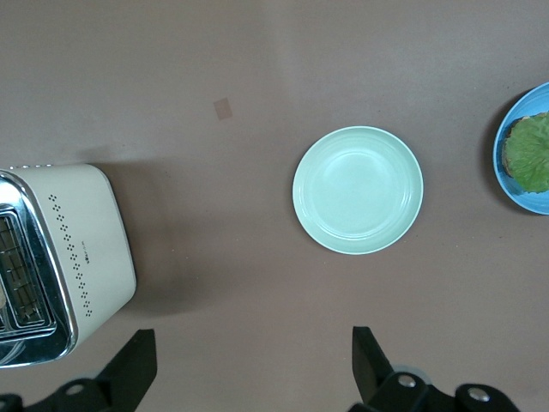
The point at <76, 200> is 0.110 metres above the table.
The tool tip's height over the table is 0.390 metres.
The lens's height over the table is 0.539 metres.
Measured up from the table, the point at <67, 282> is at 0.169 metres.
